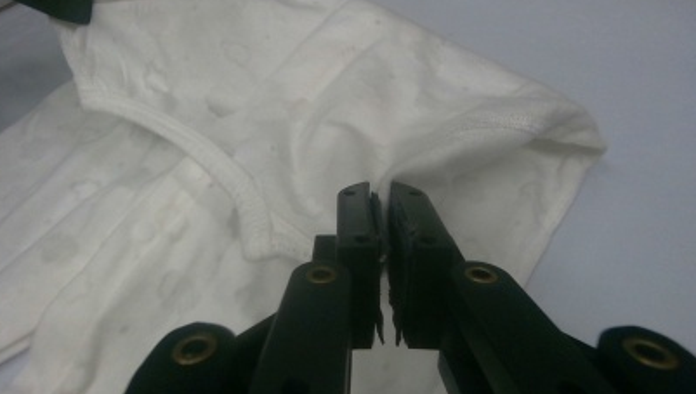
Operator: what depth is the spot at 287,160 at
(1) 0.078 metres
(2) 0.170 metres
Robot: (2) 0.170 metres
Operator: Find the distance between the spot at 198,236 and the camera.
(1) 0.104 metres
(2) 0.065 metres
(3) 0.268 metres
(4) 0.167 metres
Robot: (4) 0.167 metres
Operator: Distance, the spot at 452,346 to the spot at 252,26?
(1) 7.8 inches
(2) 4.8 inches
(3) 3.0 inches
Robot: (1) 7.8 inches
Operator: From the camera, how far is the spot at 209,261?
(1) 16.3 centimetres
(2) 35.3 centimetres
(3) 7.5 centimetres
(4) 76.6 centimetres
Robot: (1) 16.3 centimetres
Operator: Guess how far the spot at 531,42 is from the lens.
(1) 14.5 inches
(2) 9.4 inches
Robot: (2) 9.4 inches
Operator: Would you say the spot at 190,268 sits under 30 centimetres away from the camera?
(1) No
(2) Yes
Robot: (2) Yes
